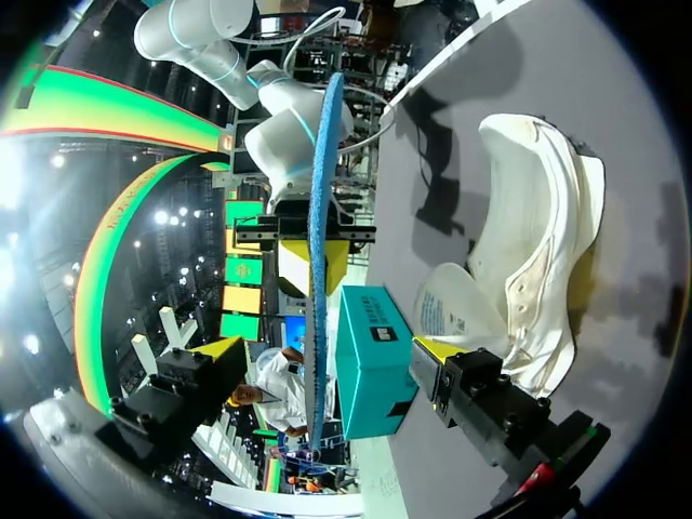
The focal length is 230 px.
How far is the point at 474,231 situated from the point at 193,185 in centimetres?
668.6

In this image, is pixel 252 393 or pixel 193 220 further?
pixel 193 220

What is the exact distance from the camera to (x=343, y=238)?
0.22 meters

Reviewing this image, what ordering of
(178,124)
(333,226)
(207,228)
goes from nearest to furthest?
(333,226) < (178,124) < (207,228)

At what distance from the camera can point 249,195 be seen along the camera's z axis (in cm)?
643.2

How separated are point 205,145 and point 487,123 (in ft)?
21.75

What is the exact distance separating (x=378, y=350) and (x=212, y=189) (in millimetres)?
7238

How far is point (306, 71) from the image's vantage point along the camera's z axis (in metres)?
1.80

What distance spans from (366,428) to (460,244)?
0.48m

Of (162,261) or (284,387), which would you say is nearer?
(284,387)

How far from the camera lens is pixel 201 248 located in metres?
5.97

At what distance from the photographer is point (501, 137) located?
110 millimetres

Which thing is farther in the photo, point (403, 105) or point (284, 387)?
point (284, 387)

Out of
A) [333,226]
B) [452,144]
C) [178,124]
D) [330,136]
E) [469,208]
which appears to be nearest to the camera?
[330,136]

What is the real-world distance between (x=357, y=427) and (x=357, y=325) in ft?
0.87

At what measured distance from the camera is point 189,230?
5343 millimetres

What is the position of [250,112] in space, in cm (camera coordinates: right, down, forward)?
(-87.5, -145.2, 182.3)

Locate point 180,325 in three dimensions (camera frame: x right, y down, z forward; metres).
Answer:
(-4.399, 1.869, 5.069)

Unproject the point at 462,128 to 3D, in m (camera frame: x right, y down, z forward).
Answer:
(0.209, -0.220, 0.298)

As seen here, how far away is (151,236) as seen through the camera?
396.0cm

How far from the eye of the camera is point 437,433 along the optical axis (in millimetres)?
301

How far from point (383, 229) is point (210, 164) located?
245.76 inches

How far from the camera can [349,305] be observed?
597 millimetres
